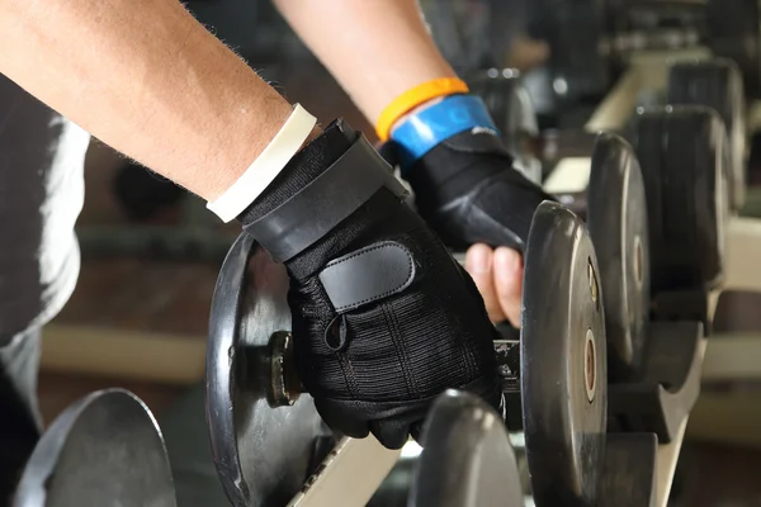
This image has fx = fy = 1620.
Edge to edge, the yellow silicone bracelet spans 1.2 cm.
Width-wise, the white wristband @ [265, 166] comes in at 1.4 cm.
The object referred to as the blue wristband @ [438, 126] is roughly 6.4 cm long.
The span of the white wristband @ [265, 166] along its longest direction is 7.2 cm.
The black weightlifting glove @ [369, 292] is approximately 9.4 cm in width.
The estimated width of the blue wristband @ [438, 126] is 2.3 cm.
The depth at the yellow silicone bracelet is 106.0 cm.
Out of the black weight plate @ [620, 250] and the yellow silicone bracelet, the one that is bigger in person is the black weight plate.
